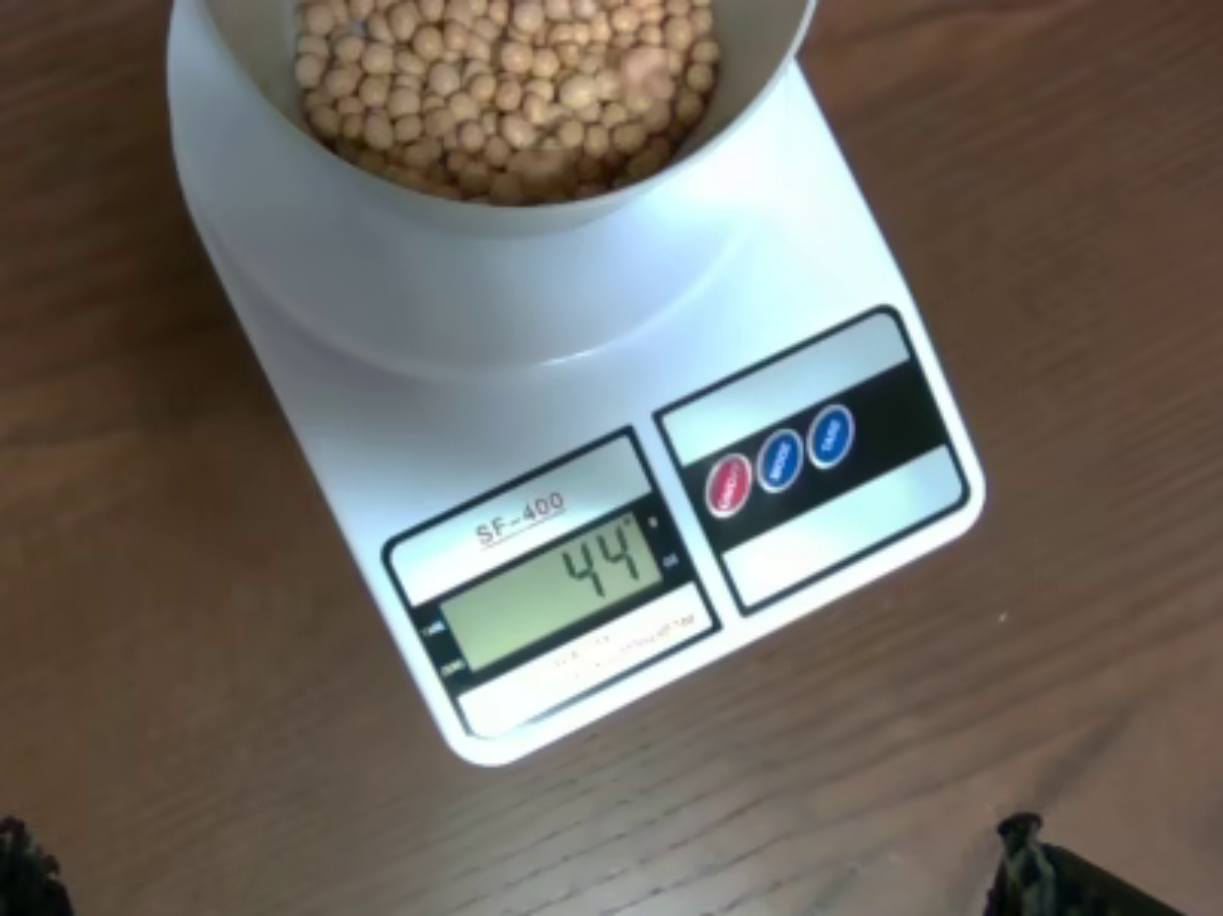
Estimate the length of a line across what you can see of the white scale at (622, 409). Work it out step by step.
Physical span: about 15.0 cm
Edge pixels: (286, 410), (835, 146)
Apparent span = sqrt((835 - 286)^2 + (410 - 146)^2) = 609 px
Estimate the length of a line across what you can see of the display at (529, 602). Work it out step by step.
Physical span: about 5.1 cm
Edge pixels: (458, 638), (646, 544)
Apparent span = sqrt((646 - 458)^2 + (638 - 544)^2) = 210 px
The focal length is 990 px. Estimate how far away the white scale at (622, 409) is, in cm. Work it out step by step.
Distance from the camera = focal length * physical span / apparent span = 990 * 15.0 / 609 = 24.4 cm
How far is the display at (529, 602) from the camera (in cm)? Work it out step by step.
Distance from the camera = focal length * physical span / apparent span = 990 * 5.1 / 210 = 24.0 cm
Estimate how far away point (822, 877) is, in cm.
25.9
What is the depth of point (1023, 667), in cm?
26.6
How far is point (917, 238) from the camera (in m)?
0.27
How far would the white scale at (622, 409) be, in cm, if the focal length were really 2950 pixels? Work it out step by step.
Distance from the camera = focal length * physical span / apparent span = 2950 * 15.0 / 609 = 72.7 cm
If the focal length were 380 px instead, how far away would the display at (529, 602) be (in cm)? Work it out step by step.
Distance from the camera = focal length * physical span / apparent span = 380 * 5.1 / 210 = 9.2 cm
